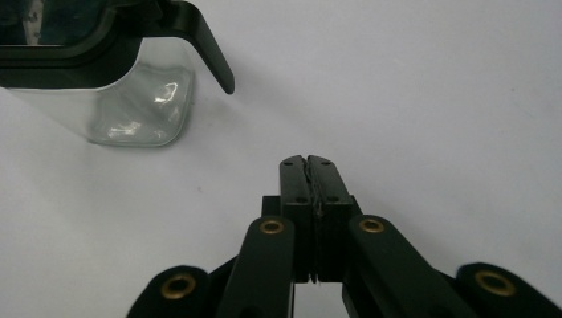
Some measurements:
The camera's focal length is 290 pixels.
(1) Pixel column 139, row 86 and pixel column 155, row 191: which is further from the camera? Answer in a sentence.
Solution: That's pixel column 139, row 86.
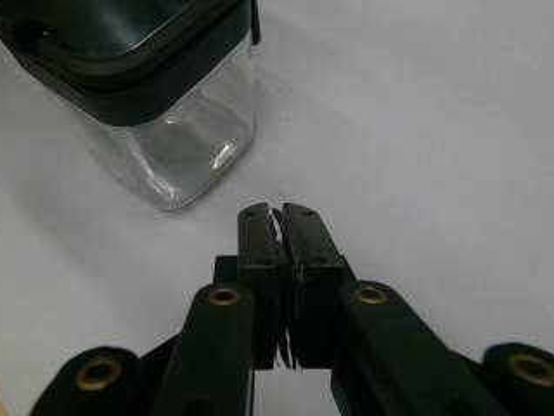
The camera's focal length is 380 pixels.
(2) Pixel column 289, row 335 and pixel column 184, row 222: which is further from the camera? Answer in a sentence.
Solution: That's pixel column 184, row 222.
